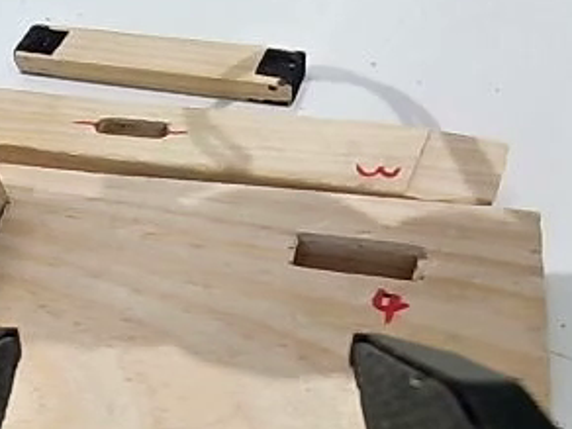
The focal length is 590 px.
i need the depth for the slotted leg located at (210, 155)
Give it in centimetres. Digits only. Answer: 22.8
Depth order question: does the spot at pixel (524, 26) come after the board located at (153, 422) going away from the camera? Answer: yep
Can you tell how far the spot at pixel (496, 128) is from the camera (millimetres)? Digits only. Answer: 271
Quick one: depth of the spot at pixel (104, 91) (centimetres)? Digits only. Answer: 29.1
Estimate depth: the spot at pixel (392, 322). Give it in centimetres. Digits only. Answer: 17.1
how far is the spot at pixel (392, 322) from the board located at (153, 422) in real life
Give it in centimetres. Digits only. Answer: 7.3
